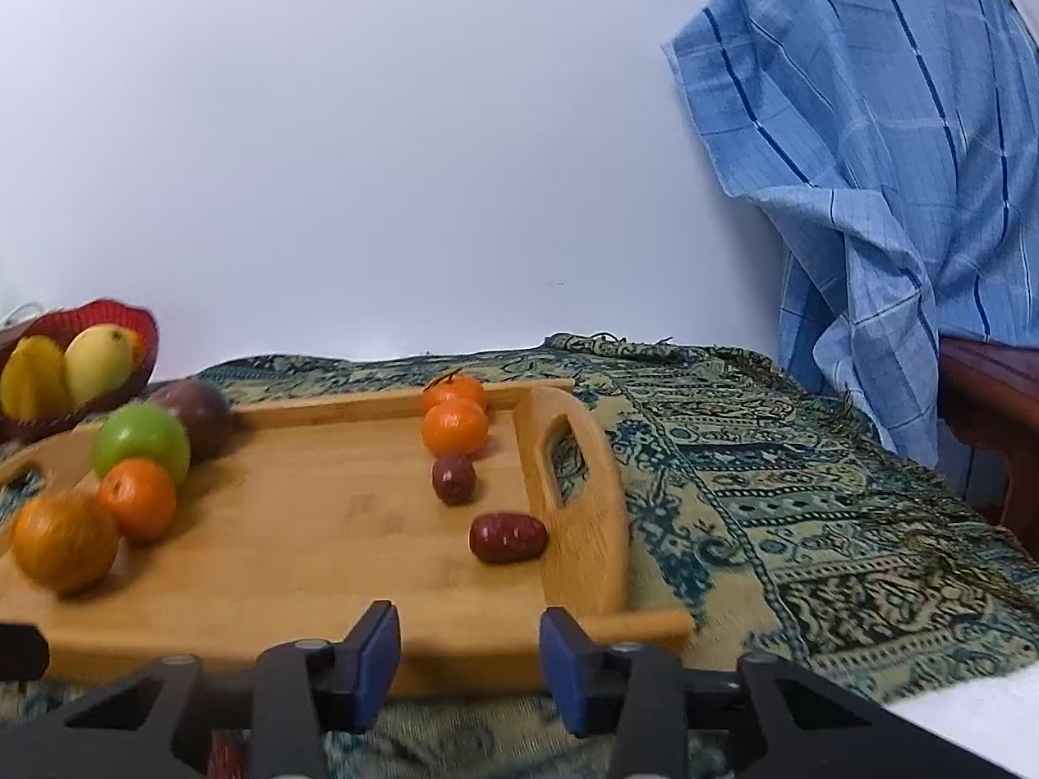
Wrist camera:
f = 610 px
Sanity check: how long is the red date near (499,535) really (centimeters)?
3.1 cm
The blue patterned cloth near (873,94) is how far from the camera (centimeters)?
47.3 cm
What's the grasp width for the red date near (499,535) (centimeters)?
2.0 cm
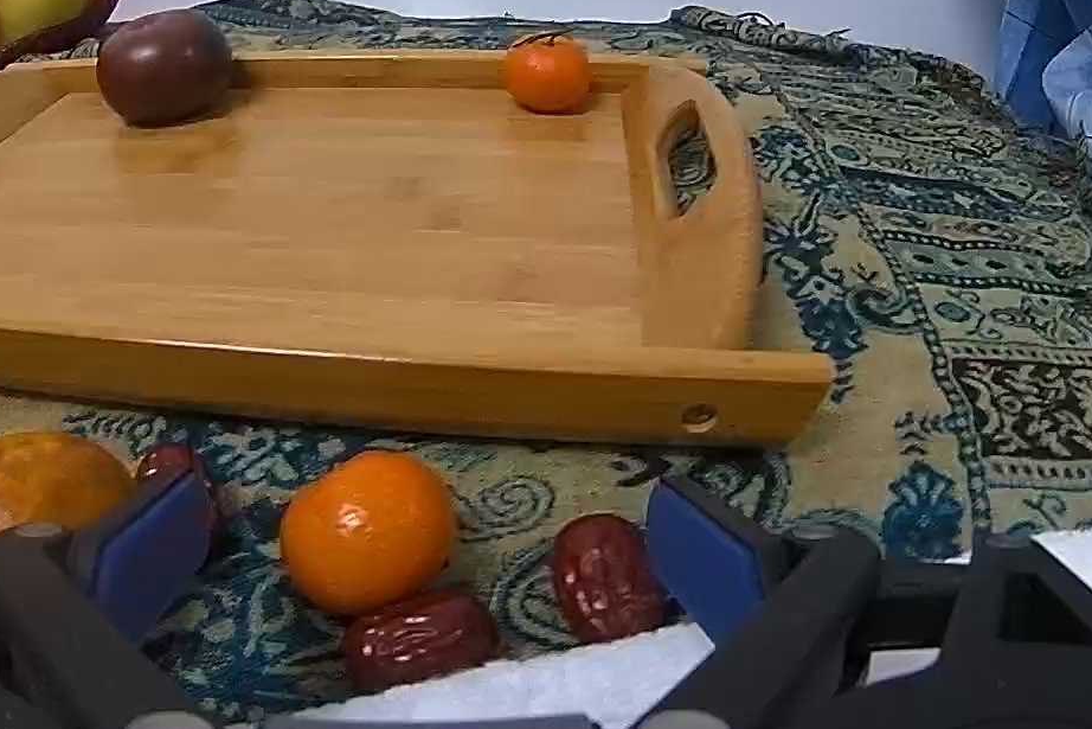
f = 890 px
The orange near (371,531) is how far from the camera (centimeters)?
16.5 cm
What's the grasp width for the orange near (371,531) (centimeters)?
3.6 cm
